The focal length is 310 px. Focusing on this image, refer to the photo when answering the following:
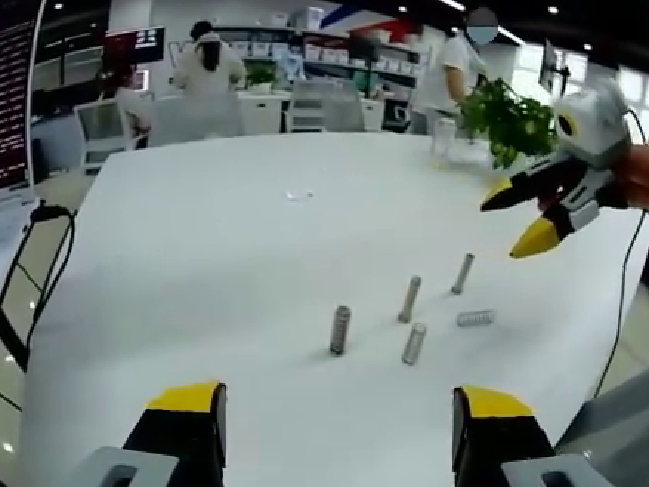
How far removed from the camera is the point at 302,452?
206 mm

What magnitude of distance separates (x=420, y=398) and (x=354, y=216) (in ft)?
1.215

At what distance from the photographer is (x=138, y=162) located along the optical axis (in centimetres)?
80.4

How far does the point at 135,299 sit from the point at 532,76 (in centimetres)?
648.5

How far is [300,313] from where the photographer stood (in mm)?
346

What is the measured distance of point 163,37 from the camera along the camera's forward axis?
233.7 cm

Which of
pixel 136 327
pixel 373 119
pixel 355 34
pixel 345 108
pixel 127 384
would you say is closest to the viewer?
pixel 127 384

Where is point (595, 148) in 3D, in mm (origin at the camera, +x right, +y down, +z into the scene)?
(242, -88, 194)

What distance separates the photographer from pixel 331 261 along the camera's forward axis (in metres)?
0.440

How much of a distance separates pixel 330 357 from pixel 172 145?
97.4 cm

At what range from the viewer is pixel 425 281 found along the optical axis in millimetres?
411

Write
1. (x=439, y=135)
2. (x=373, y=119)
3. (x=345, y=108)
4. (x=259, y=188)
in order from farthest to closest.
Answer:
(x=373, y=119) > (x=345, y=108) > (x=439, y=135) > (x=259, y=188)

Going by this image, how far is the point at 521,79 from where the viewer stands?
4447 mm

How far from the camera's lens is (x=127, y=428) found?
0.195 metres

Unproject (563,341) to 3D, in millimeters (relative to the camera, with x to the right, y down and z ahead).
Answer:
(316, 130, 310)

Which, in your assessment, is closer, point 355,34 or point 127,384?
point 127,384

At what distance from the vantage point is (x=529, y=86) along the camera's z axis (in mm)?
4317

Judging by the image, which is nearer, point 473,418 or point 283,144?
point 473,418

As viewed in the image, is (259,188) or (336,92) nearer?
(259,188)

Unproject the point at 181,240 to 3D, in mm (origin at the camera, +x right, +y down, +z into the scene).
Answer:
(-226, -5, 456)

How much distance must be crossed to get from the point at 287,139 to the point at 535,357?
1.016 metres

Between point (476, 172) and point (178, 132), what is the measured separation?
1.164 metres

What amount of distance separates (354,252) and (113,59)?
3358mm
